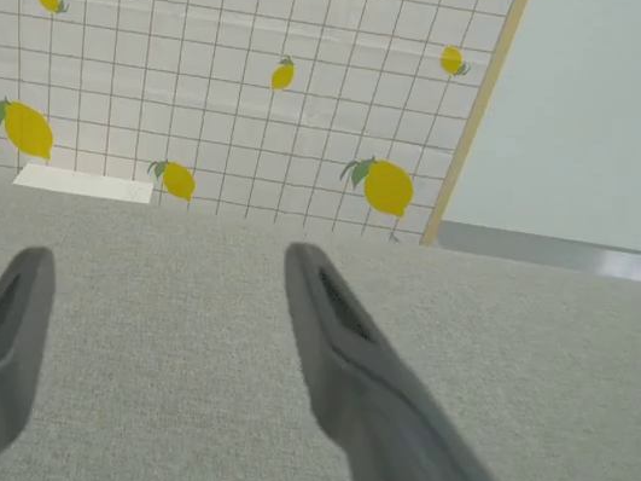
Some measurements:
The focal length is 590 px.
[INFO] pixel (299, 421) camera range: 28 cm
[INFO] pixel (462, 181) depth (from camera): 125 cm
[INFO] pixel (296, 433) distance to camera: 27 cm
